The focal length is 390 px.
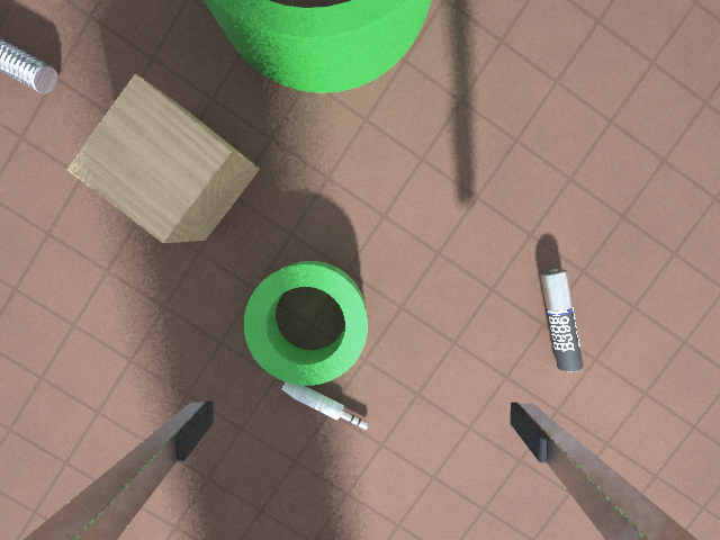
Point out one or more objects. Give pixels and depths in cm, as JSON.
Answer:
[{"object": "battery", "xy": [561, 320], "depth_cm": 16.7}, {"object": "cube", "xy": [162, 165], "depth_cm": 13.0}, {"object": "plug", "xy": [322, 404], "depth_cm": 17.3}]

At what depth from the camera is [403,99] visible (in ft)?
0.546

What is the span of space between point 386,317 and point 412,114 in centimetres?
9.0

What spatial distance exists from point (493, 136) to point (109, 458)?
22.7 centimetres

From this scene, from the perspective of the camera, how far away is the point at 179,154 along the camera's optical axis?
0.129m

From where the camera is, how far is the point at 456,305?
0.176 metres

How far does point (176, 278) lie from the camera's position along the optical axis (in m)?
0.173

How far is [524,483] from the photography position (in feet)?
0.607

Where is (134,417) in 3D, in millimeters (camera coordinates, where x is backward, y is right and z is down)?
(-179, -104, 68)

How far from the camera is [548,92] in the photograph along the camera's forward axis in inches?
6.57

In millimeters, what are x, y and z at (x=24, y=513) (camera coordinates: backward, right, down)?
(-183, -158, 115)

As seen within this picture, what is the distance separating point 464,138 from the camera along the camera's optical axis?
0.168m

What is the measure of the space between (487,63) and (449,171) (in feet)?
0.156

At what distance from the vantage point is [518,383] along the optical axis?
180 mm

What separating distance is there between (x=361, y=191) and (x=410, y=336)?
0.069 meters

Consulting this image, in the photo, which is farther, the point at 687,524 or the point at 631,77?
the point at 687,524
